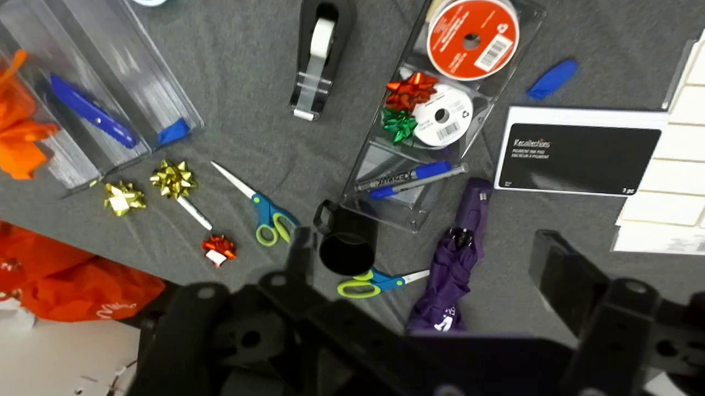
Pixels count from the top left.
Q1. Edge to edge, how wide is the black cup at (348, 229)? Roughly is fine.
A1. 93 mm

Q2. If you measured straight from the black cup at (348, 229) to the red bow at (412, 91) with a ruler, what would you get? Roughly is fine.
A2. 205 mm

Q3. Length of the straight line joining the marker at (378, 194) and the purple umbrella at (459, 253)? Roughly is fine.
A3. 163 mm

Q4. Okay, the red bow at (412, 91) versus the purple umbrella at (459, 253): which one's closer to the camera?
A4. the red bow

